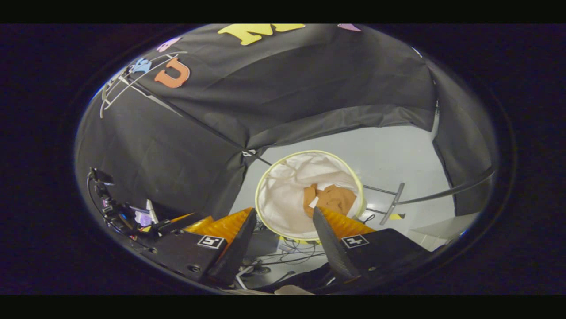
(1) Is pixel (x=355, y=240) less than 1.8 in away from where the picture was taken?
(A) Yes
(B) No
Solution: (B) No
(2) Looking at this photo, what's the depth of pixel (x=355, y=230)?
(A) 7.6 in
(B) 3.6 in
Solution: (B) 3.6 in
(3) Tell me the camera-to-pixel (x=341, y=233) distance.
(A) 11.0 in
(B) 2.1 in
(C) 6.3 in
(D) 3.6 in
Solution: (D) 3.6 in
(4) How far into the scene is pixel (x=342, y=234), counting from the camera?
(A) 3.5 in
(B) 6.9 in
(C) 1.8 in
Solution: (A) 3.5 in
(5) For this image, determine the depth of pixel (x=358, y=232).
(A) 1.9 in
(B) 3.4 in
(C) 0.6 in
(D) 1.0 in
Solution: (B) 3.4 in
